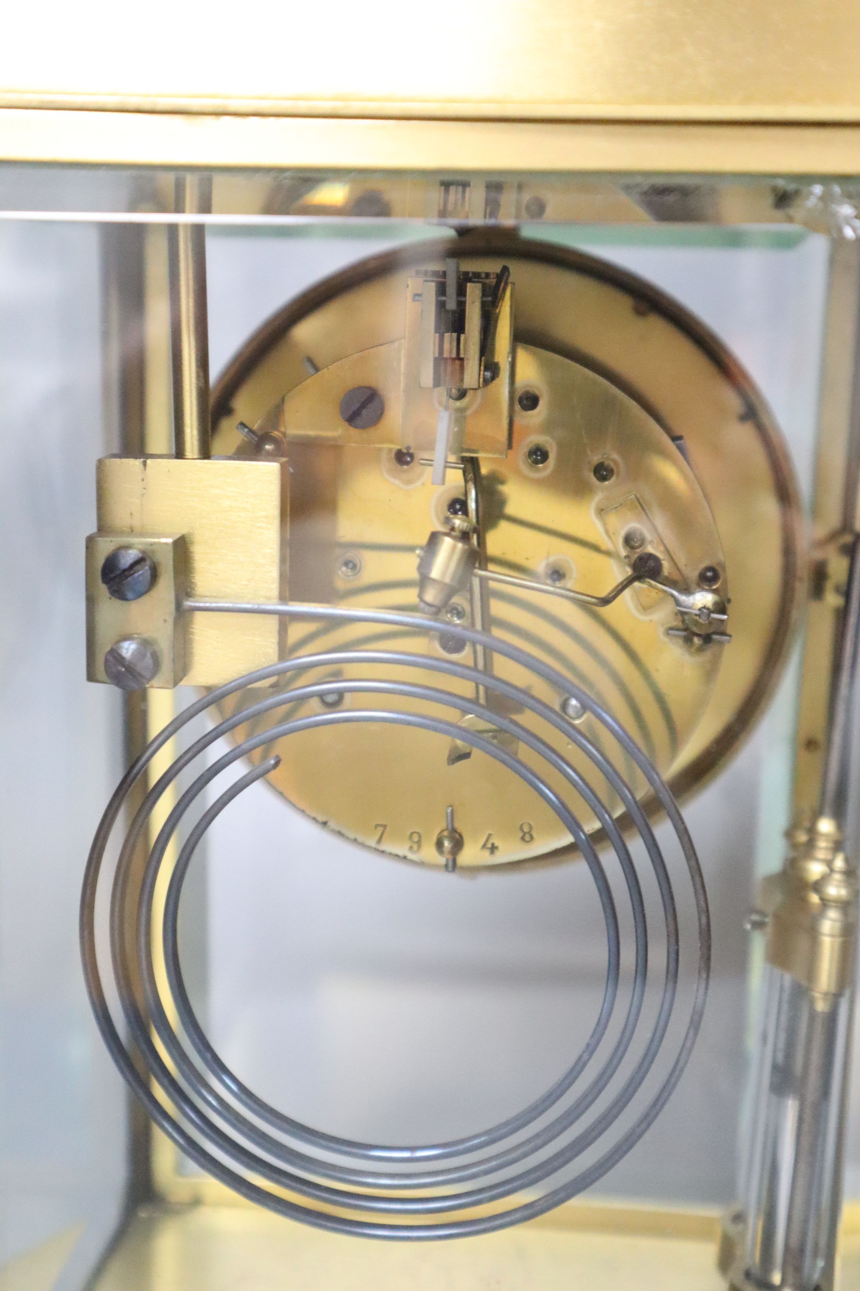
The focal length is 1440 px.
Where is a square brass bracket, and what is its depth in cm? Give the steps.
Position in the image: (216, 548)
Opposite edges: (164, 457), (267, 664)
Apparent size = √((267 − 164)² + (664 − 457)²) = 231 px
Real size ≈ 3.2 cm
Distance from the camera = focal length × real size ÷ apparent size = 1440 × 3.2 ÷ 231 = 19.9 cm
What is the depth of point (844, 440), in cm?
21.5
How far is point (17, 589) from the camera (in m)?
0.22
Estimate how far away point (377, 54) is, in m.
0.16
